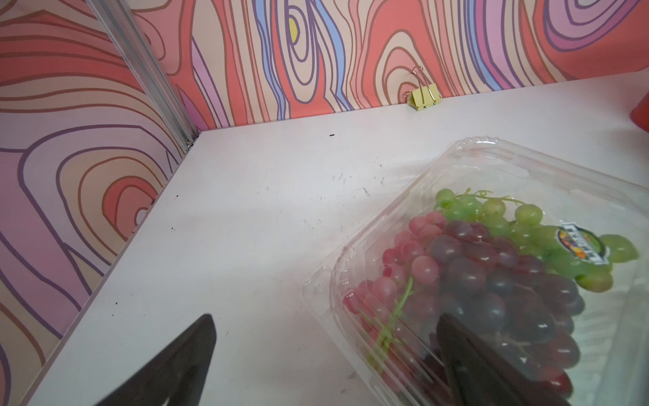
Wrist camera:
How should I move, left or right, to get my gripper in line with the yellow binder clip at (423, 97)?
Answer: right
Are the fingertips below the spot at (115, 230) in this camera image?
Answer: yes
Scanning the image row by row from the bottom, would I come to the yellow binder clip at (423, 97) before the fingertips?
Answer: no
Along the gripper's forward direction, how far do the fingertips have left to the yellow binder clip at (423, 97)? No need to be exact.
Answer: 38 cm
